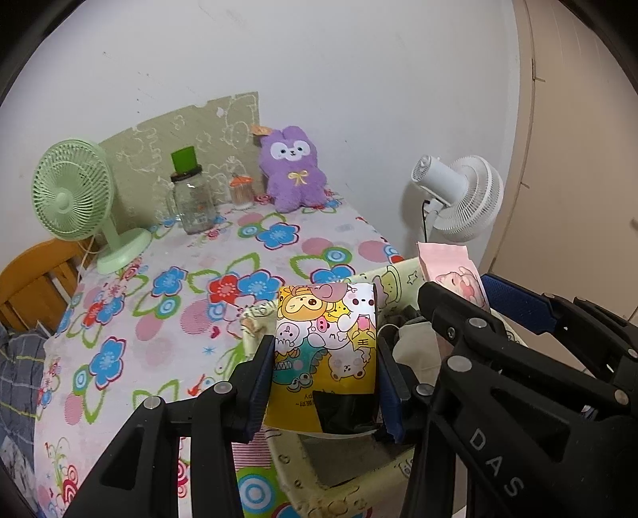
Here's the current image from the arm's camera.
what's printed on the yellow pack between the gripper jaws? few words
cartoon animals
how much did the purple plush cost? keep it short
can't tell from the photo
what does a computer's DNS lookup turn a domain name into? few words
an IP address
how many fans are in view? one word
two
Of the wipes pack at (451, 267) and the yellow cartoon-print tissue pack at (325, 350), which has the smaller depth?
yellow cartoon-print tissue pack
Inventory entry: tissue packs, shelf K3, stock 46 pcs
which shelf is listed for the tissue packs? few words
shelf K3
